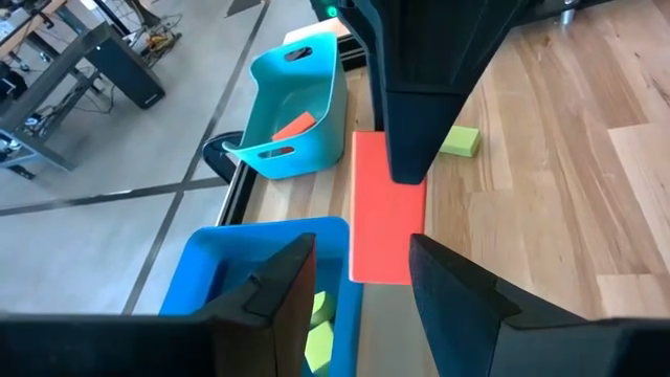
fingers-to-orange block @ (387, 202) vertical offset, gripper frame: Up by 0.2 inches
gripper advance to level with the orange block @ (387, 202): 1.1 inches
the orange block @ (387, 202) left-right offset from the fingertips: Right by 0.4 inches
